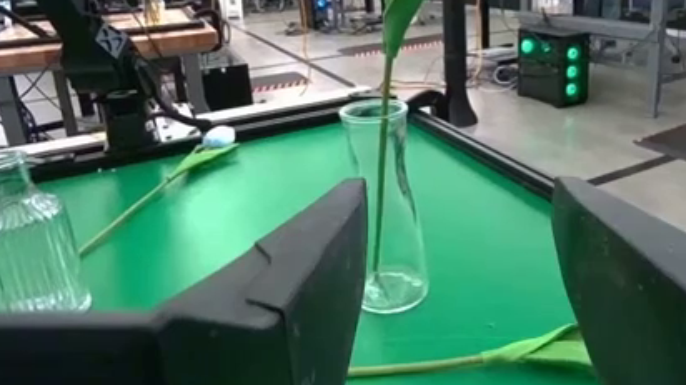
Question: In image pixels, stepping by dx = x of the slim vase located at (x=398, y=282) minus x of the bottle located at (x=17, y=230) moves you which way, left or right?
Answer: Right.

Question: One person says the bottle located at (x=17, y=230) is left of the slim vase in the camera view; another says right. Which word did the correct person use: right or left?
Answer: Left.

